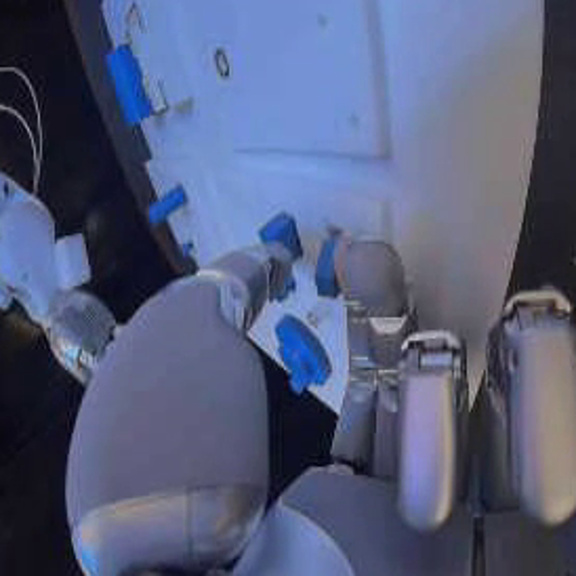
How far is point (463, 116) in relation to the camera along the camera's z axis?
0.237 feet

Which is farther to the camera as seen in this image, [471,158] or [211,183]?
[211,183]

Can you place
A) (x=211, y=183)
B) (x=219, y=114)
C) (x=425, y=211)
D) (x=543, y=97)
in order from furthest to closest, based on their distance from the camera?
(x=211, y=183), (x=219, y=114), (x=425, y=211), (x=543, y=97)

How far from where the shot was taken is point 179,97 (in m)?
0.181

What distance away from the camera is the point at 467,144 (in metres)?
0.075

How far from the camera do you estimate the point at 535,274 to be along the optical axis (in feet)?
0.247

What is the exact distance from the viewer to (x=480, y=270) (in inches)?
3.62

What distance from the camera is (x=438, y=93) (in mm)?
75

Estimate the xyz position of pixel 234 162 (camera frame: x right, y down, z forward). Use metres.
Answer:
(-0.037, -0.067, 0.184)

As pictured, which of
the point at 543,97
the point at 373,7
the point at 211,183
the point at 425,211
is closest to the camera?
the point at 543,97

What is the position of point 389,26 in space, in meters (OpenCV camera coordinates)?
(0.031, -0.069, 0.074)

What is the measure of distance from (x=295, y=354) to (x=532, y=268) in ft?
0.634

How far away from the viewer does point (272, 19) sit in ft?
0.319

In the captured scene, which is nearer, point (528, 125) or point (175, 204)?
point (528, 125)

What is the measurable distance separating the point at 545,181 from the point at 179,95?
0.697 ft

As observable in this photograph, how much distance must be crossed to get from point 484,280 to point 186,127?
0.758 feet

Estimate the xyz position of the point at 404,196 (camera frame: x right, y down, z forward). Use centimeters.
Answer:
(4.5, -2.9, 10.3)

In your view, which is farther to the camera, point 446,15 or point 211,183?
point 211,183

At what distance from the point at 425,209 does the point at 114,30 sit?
0.352 m

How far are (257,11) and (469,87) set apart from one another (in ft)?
0.287

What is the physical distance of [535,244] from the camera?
72 millimetres

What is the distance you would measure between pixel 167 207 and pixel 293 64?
0.606 ft

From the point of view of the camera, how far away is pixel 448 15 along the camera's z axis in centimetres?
6.0
